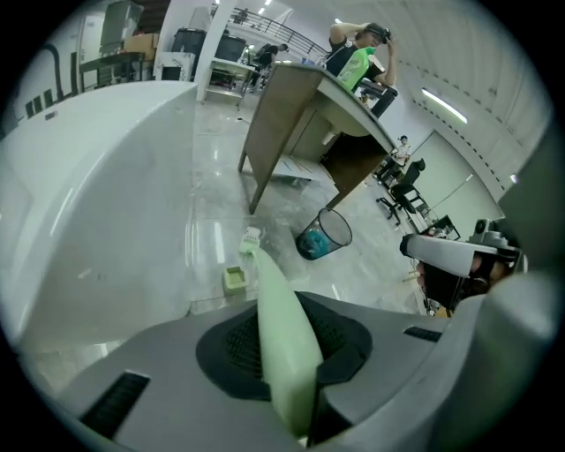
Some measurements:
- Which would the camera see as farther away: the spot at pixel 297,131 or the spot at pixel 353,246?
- the spot at pixel 353,246
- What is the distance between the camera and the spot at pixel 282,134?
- 447 millimetres
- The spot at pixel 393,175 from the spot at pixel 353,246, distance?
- 3625 millimetres
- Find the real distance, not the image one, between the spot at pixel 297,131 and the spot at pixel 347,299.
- 1202 millimetres
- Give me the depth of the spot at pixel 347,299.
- 761 millimetres
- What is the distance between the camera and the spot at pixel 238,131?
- 1312 millimetres
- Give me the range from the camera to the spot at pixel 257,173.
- 660 millimetres
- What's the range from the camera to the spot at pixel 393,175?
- 3030 millimetres
